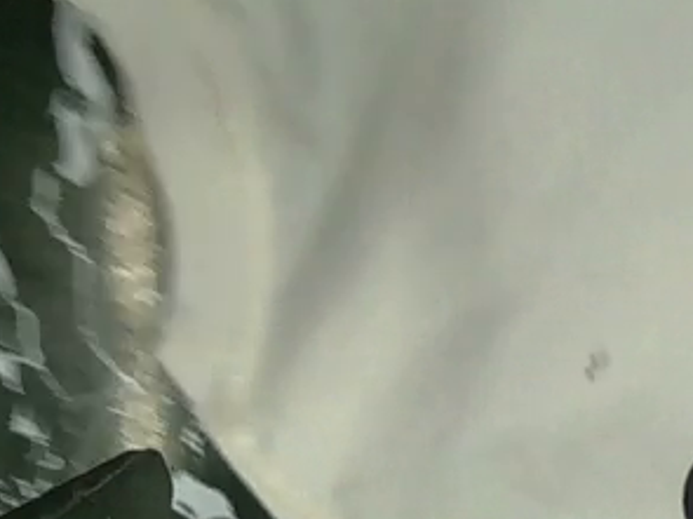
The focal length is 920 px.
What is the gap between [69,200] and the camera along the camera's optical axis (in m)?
0.273

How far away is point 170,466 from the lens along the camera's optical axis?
290 mm

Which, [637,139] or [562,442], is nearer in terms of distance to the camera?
[637,139]

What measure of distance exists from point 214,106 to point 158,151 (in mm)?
21

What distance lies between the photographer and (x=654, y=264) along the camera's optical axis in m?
0.278

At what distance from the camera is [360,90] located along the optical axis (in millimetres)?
267

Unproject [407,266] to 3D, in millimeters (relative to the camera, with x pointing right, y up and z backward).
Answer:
(19, -2, -278)

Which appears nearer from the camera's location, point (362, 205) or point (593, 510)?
point (362, 205)

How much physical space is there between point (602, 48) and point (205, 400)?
15.8 cm

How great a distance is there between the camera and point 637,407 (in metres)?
0.288

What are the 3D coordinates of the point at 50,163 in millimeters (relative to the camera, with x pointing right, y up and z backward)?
(-83, 26, -271)

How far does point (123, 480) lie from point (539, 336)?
0.178 meters

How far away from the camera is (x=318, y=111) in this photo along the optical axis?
0.880 feet

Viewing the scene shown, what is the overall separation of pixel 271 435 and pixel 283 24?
0.123m

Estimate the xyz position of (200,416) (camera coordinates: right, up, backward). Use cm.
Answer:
(-4.5, -4.9, -28.7)

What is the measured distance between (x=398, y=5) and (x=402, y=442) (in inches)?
5.17

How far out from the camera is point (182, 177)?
0.272 m

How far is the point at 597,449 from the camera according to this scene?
0.291 m

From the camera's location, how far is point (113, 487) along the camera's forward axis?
0.126 metres

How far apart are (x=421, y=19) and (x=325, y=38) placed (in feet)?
0.089

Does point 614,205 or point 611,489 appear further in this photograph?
point 611,489
